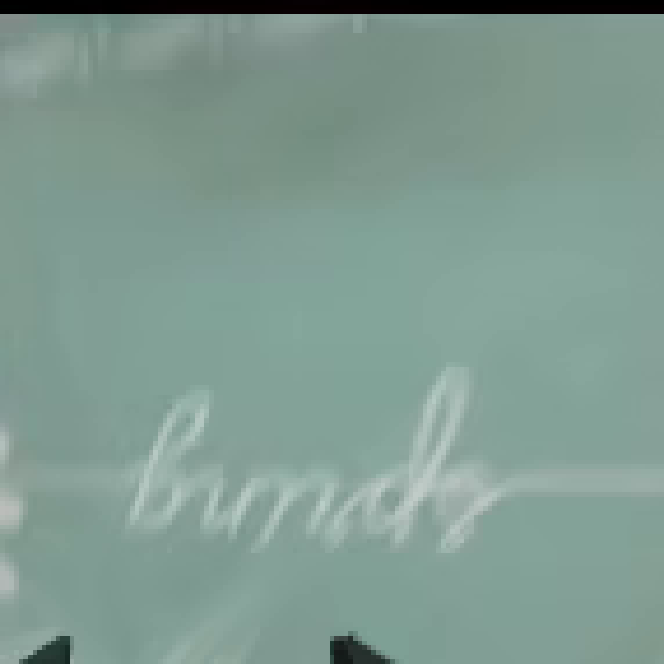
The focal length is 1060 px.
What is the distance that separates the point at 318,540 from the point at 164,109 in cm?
11.7

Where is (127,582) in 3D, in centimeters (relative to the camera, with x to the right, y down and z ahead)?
(-5.9, 7.3, 30.0)

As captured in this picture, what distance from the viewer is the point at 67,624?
312 mm

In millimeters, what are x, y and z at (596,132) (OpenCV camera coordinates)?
(56, -42, 246)

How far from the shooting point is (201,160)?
0.272 meters

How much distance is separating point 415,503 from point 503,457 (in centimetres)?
2.5

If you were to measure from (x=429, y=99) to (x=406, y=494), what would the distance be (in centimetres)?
9.4

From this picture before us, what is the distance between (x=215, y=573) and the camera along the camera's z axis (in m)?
0.290

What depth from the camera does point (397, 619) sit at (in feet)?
0.911

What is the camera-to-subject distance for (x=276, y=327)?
0.274 metres

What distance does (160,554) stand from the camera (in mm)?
295

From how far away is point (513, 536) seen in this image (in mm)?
263

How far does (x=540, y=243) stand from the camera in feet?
0.827

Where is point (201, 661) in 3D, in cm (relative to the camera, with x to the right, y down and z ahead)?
(-3.7, 9.5, 29.8)

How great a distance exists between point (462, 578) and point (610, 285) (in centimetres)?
8.0

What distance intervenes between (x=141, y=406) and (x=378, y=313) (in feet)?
0.237

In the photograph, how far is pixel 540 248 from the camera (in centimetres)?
25.2

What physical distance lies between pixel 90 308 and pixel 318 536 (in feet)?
0.288
